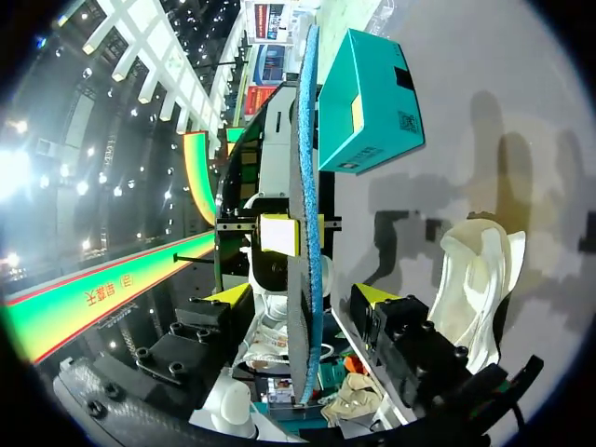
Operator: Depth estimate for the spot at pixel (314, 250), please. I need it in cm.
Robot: 8.1 centimeters.
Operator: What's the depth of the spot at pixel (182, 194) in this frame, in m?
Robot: 5.991 meters.
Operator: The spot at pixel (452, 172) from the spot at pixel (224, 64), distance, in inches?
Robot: 354.3 inches.
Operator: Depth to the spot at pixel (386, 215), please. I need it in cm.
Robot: 47.5 centimeters.
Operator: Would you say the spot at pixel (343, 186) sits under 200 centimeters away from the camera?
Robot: Yep.
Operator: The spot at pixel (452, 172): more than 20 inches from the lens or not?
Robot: Nope.
